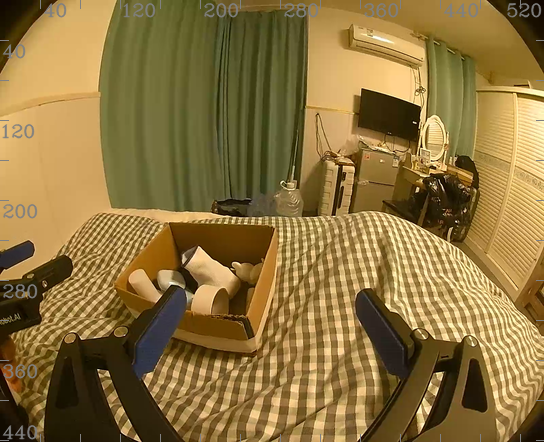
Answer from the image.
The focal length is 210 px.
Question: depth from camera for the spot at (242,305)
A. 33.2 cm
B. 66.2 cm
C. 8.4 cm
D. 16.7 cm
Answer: A. 33.2 cm

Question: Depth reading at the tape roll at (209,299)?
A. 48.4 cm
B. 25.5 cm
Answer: B. 25.5 cm

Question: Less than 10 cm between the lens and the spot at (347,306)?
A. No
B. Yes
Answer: A. No

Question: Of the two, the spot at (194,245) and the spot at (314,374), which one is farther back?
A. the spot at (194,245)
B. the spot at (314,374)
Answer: A. the spot at (194,245)

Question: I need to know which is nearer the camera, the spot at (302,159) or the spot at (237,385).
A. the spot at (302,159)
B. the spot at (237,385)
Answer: B. the spot at (237,385)

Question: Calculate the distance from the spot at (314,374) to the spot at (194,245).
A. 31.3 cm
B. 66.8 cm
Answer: A. 31.3 cm

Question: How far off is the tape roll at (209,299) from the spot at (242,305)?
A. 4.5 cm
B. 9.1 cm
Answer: B. 9.1 cm

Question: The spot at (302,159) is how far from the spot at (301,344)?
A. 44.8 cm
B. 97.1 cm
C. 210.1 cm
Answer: C. 210.1 cm

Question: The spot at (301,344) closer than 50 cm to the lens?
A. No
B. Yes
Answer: B. Yes

